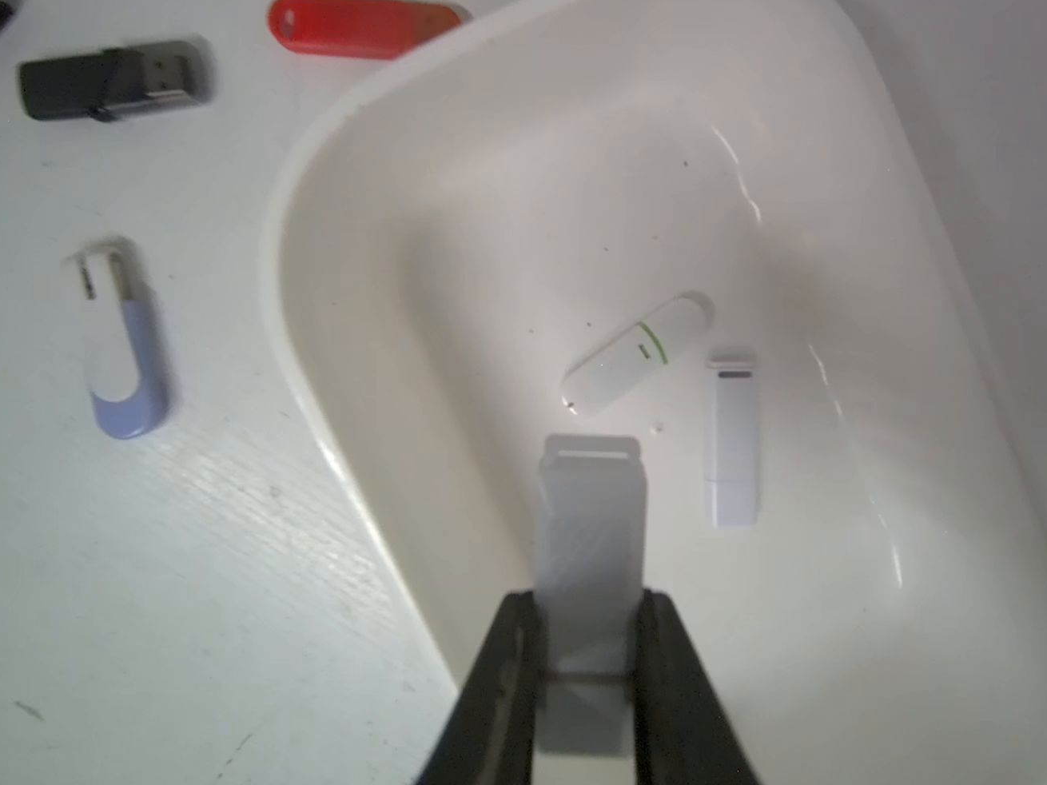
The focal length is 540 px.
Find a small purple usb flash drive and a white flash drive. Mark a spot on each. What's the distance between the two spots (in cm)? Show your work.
Small purple usb flash drive: at (125, 380), depth: about 18.4 cm
White flash drive: at (733, 430), depth: about 20.2 cm
Gap in the image plane: about 21.4 cm
Depth gap = 20.2 - 18.4 = 1.8 cm
Straight-line distance = sqrt(gap in the image plane^2 + depth gap^2) = sqrt(21.4^2 + 1.8^2) = 21.5 cm
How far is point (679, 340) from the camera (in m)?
0.199
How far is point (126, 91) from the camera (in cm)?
17.6
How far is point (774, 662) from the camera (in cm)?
20.7
